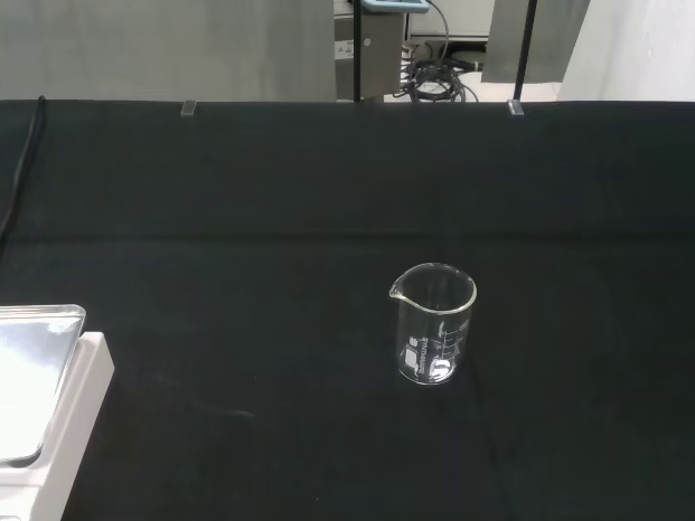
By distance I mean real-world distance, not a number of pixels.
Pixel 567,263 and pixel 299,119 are 45.6 centimeters apart.
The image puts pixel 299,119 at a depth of 102.0 centimeters.
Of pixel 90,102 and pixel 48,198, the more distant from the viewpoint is pixel 90,102.
